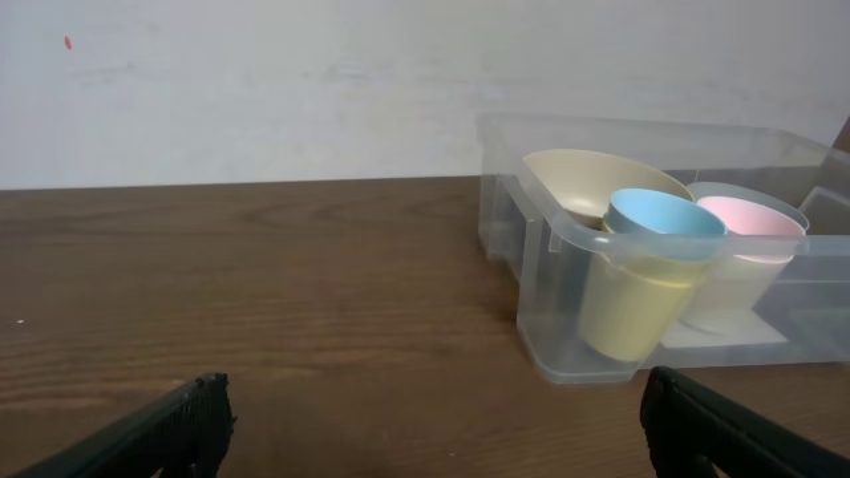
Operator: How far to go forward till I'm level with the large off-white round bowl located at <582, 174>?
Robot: About 38.8 centimetres along the axis.
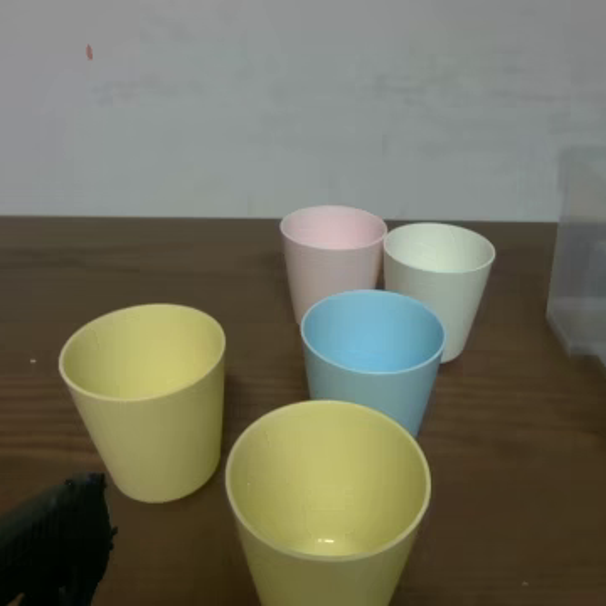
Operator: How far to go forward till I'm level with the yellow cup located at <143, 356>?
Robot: About 18.0 centimetres along the axis.
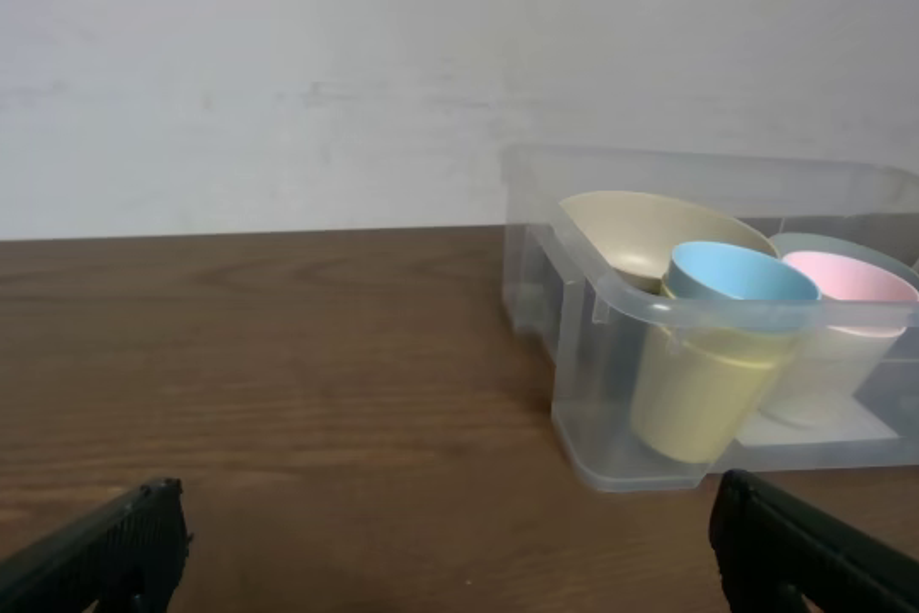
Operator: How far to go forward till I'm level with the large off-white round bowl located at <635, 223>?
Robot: About 38.5 centimetres along the axis.
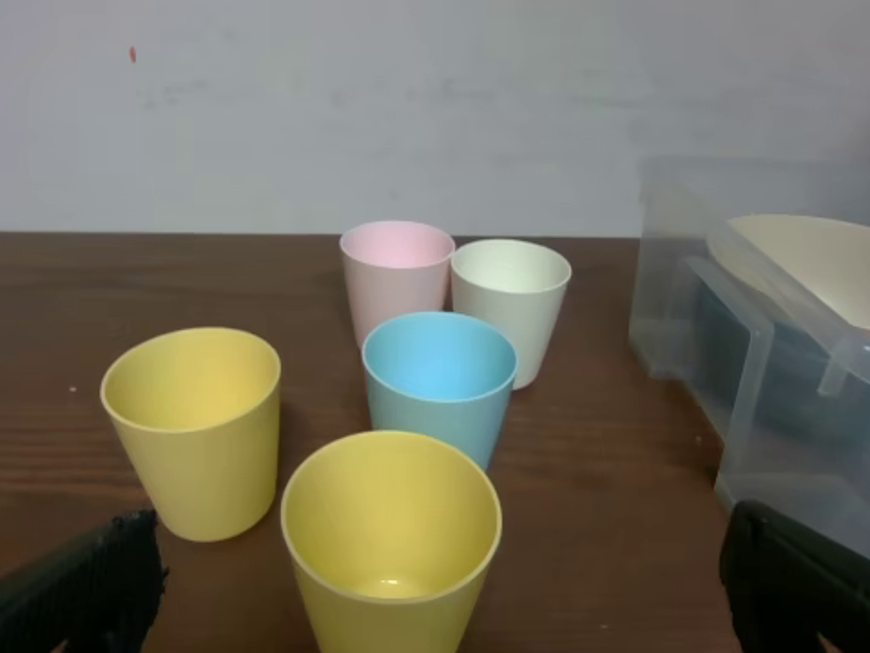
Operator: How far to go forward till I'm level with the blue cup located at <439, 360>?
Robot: About 21.1 centimetres along the axis.
